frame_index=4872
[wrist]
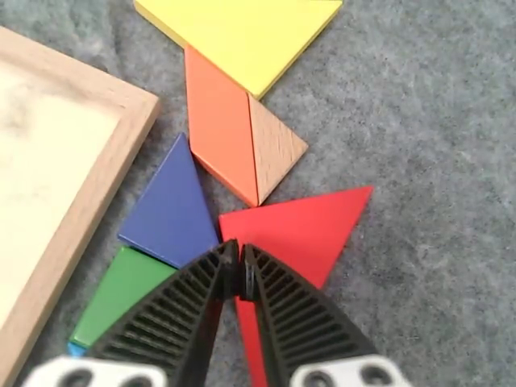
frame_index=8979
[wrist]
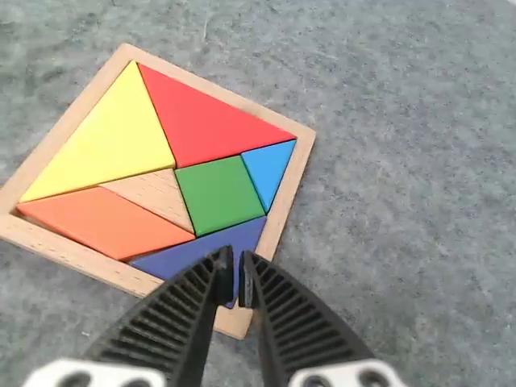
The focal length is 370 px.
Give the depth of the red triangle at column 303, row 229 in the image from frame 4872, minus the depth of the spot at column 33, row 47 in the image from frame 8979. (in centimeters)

-4.7 centimetres.

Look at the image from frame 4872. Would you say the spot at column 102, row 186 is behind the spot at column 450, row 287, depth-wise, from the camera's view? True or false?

False.

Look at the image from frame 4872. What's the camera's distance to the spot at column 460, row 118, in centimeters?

18.2 centimetres.

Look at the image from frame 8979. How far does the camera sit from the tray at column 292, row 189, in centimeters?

19.2 centimetres.

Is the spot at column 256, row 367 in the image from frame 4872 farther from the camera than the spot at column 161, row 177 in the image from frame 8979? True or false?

False.

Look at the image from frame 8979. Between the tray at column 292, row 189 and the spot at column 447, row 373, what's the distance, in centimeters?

11.4 centimetres.

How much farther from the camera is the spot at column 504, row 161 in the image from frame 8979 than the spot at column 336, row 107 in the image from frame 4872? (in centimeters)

6.5 centimetres.

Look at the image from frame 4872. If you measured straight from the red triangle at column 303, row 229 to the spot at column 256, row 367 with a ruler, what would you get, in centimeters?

5.5 centimetres.

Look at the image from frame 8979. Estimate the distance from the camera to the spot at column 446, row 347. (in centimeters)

17.8 centimetres.

